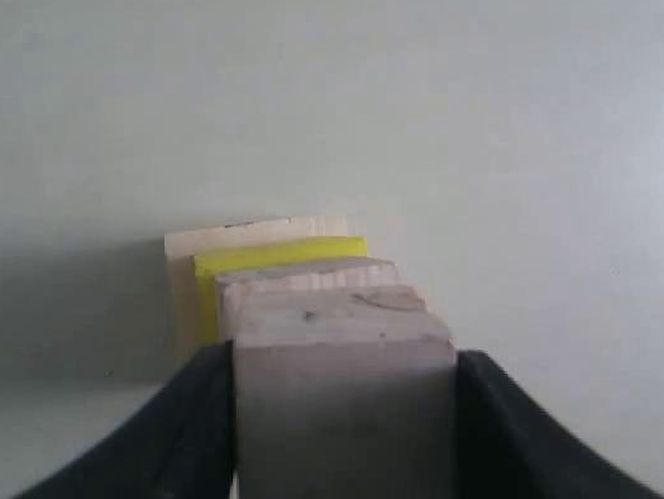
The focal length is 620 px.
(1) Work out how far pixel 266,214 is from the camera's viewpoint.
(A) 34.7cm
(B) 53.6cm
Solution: (A) 34.7cm
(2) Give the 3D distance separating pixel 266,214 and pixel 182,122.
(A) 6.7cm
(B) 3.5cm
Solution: (A) 6.7cm
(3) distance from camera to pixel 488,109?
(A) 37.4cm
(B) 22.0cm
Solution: (A) 37.4cm
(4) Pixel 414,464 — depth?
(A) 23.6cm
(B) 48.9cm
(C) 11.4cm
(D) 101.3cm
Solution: (C) 11.4cm
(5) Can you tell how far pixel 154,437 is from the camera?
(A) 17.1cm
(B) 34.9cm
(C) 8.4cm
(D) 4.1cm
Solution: (C) 8.4cm
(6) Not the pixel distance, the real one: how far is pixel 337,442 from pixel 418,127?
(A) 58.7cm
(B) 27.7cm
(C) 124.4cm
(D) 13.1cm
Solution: (B) 27.7cm
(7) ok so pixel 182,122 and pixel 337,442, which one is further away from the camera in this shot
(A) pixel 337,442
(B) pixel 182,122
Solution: (B) pixel 182,122
